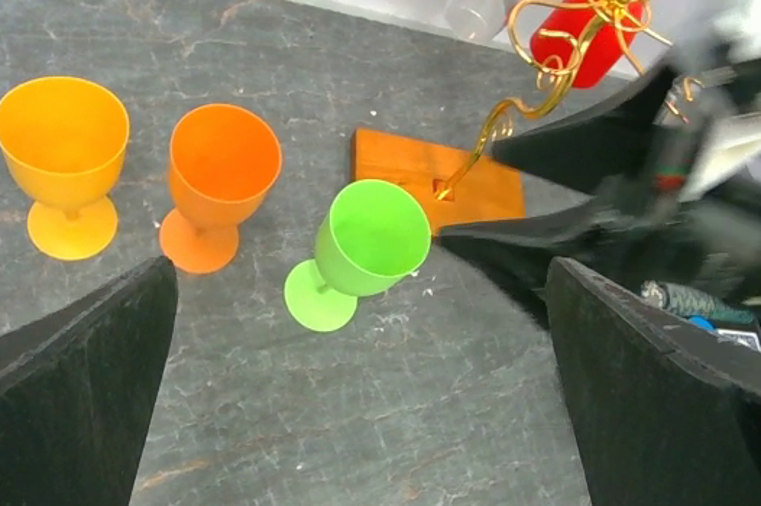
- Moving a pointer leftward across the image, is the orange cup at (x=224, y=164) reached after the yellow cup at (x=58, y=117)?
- no
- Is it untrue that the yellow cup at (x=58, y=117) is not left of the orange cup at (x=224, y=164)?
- yes
